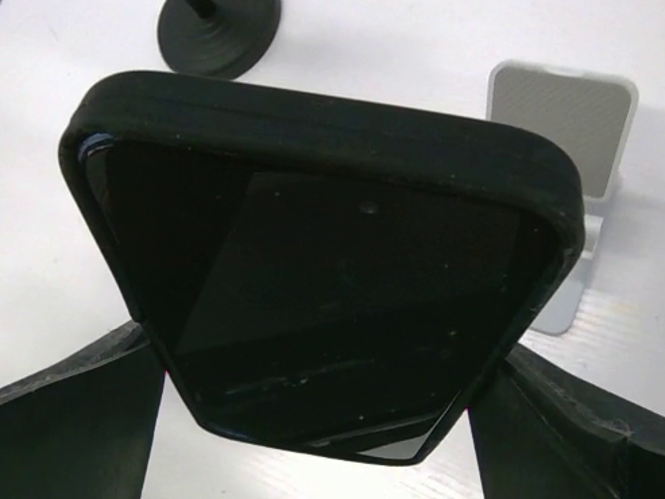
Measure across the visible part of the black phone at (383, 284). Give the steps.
Physical size ≈ 7.1 cm
Endpoints: (98, 241), (538, 308)
Apparent size = √((538 − 98)² + (308 − 241)²) = 445 px
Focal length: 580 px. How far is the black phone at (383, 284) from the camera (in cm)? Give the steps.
Depth = focal length × physical size ÷ apparent size = 580 × 7.1 ÷ 445 = 9.3 cm
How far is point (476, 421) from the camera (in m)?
0.134
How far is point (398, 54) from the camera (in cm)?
42.3
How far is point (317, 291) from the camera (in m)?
0.099
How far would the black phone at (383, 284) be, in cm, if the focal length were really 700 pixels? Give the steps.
Depth = focal length × physical size ÷ apparent size = 700 × 7.1 ÷ 445 = 11.2 cm
